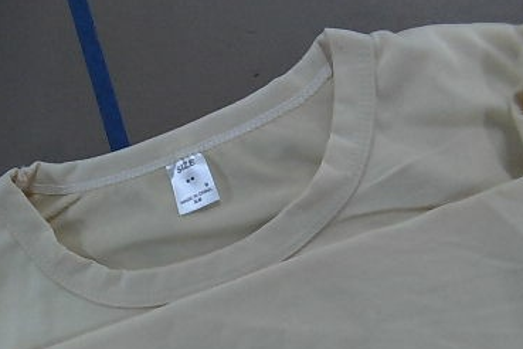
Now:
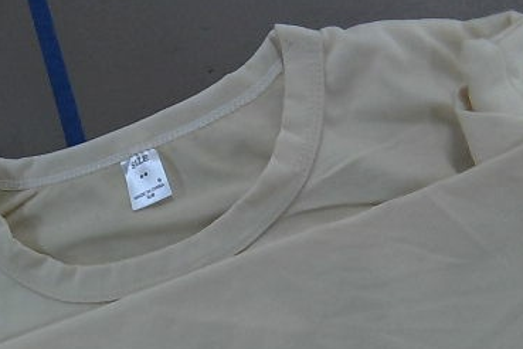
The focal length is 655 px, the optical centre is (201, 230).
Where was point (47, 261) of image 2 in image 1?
[92, 266]
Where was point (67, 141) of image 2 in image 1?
[110, 145]
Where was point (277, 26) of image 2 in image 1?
[326, 30]
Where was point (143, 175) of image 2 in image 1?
[190, 179]
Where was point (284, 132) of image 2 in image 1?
[334, 137]
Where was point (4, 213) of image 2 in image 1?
[48, 217]
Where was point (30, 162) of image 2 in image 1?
[73, 166]
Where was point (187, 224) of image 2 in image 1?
[235, 229]
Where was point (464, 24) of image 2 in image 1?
[517, 29]
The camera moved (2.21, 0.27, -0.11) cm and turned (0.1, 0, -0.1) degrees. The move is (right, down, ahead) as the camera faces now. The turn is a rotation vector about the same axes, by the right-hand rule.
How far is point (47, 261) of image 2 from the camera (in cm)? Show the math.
Match in image 1: (92, 266)
Lens distortion: small
Without the rotation = (92, 266) rotated by (-0.1, 0, 0.1) degrees = (92, 267)
Parallax in x = 92 - 47 = 45 px
Pixels from centre = 92 - 201 = -109 px
Depth = (focal length · move right - pixels from centre · move ahead) / parallax = (655 · 2.21 - (-109) · (-0.11)) / 45 = (1447.55 - 11.99) / 45 = 1435.56 / 45 = 31.9 cm
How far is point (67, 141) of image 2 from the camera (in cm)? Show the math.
Match in image 1: (110, 145)
Lens distortion: small
Without the rotation = (110, 145) rotated by (-0.1, 0, 0.1) degrees = (110, 146)
Parallax in x = 110 - 67 = 43 px
Pixels from centre = 110 - 201 = -91 px
Depth = (focal length · move right - pixels from centre · move ahead) / parallax = (655 · 2.21 - (-91) · (-0.11)) / 43 = (1447.55 - 10.01) / 43 = 1437.54 / 43 = 33.4 cm
